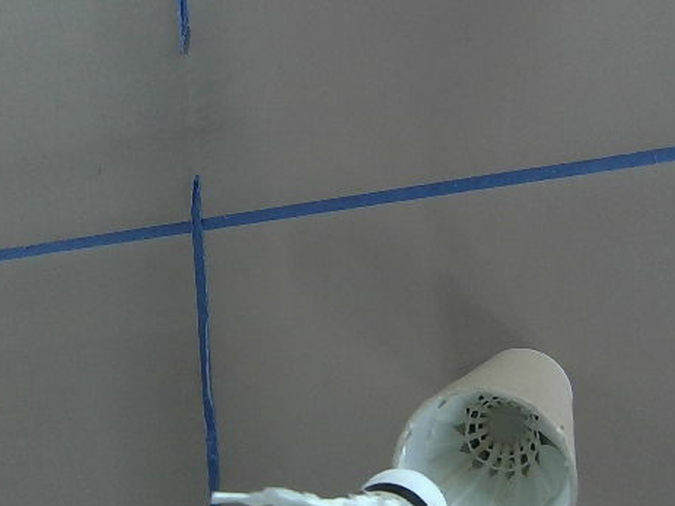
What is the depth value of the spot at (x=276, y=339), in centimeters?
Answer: 52.5 centimeters
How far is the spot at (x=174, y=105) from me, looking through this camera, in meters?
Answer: 0.570 meters
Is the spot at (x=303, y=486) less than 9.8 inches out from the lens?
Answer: No
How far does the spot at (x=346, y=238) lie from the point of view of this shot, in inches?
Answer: 20.2 inches
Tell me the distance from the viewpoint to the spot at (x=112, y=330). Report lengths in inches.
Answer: 22.5 inches
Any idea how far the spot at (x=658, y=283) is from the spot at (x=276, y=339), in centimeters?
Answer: 27.4 centimeters
